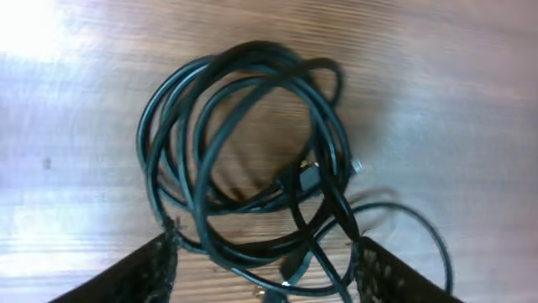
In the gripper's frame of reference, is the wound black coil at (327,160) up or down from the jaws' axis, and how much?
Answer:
0.024 m down
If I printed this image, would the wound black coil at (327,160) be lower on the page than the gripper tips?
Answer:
no
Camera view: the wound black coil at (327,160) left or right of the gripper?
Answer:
right
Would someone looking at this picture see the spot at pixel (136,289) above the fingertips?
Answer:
no
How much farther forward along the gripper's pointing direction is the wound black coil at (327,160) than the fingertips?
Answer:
0.112 m
